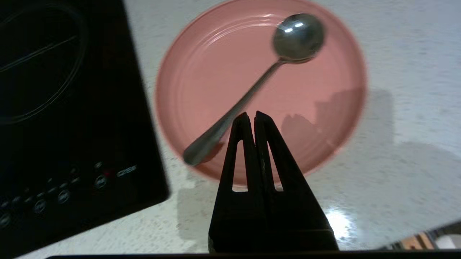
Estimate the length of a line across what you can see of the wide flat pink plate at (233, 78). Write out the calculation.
Physical span ≈ 20.6 cm
Endpoints: (159, 69), (366, 94)
Apparent span = √((366 - 159)² + (94 - 69)²) = 209 px
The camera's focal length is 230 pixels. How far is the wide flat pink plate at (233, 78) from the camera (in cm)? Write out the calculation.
Distance = focal length · physical span / apparent span = 230 · 20.6 / 209 = 22.7 cm
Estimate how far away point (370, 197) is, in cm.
19.9
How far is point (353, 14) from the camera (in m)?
0.245
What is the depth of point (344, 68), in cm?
22.3
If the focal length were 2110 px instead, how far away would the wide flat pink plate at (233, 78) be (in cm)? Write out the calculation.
Distance = focal length · physical span / apparent span = 2110 · 20.6 / 209 = 208.0 cm
